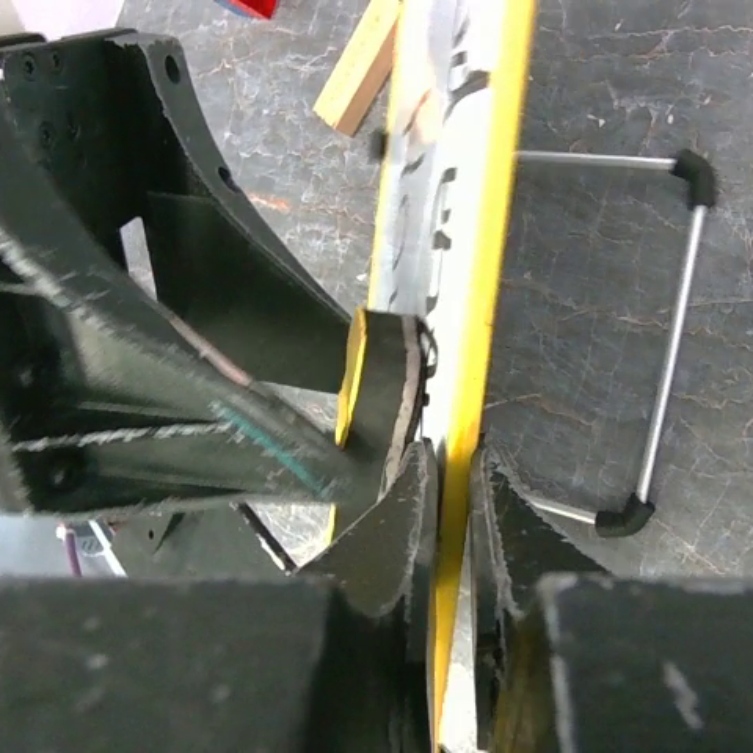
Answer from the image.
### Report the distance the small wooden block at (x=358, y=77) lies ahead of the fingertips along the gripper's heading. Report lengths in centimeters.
27.7 centimeters

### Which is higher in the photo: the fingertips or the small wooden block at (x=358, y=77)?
the small wooden block at (x=358, y=77)

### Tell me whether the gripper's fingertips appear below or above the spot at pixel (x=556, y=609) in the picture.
above

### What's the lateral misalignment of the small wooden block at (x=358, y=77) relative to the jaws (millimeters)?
left: 56 millimeters

